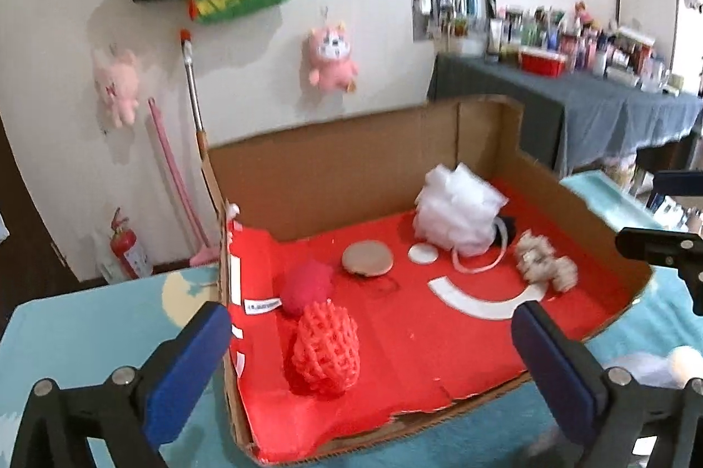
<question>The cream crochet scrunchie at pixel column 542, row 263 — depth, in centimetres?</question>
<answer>32.1 cm</answer>
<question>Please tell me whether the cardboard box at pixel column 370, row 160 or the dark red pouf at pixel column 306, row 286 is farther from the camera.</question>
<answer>The cardboard box</answer>
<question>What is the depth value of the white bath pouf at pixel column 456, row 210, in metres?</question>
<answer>0.348 m</answer>
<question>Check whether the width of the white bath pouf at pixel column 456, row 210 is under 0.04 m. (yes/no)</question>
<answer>No</answer>
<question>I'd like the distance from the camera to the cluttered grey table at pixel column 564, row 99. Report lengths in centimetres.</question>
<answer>74.8 cm</answer>
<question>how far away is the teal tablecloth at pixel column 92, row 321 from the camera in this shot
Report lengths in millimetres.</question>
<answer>293 mm</answer>
